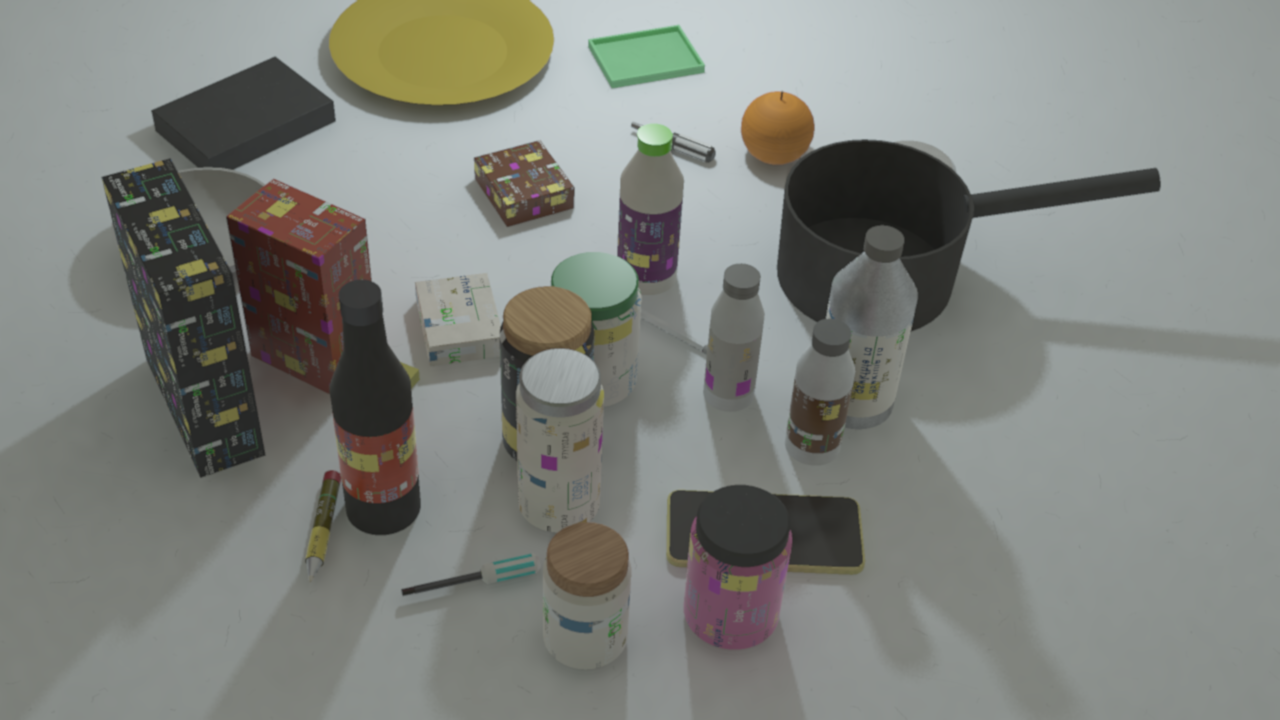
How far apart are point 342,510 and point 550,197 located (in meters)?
0.40

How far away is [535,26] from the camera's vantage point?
1754mm

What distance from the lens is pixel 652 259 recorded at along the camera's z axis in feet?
4.75

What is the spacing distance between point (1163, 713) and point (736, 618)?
0.32 m

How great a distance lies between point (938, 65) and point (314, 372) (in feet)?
2.61

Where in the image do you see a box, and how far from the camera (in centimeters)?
(458, 319), 141.1 centimeters

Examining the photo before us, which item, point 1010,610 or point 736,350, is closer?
point 1010,610

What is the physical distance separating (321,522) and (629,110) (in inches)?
24.43

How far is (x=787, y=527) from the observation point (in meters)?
1.14

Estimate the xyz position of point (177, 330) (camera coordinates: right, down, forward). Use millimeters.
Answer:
(-342, -22, 1189)

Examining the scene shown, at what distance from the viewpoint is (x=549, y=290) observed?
1263 millimetres

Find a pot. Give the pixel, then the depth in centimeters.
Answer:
(908, 203), 153.5 centimeters

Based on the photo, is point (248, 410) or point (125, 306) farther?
point (125, 306)

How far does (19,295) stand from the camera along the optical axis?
1444mm

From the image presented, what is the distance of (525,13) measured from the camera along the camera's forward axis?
177.1 centimetres

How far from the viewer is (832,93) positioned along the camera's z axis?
171.6 centimetres

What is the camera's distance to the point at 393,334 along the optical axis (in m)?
1.43

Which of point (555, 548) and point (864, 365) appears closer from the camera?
point (555, 548)

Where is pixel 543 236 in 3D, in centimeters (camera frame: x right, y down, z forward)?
(-9.2, -11.7, 153.1)
